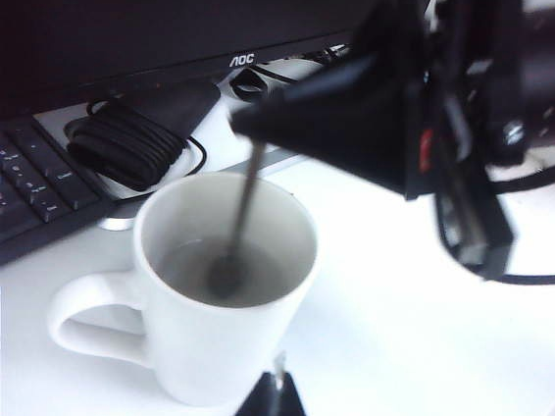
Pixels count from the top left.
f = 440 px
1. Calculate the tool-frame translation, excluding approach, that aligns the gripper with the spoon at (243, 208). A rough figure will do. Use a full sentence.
In the gripper's own frame, pointing the fingers straight at the spoon at (243, 208) calls for a shift of 33mm to the left and 32mm down.
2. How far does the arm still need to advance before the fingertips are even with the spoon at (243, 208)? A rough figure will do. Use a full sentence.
The approach depth from the fingertips to the spoon at (243, 208) is about 137mm.
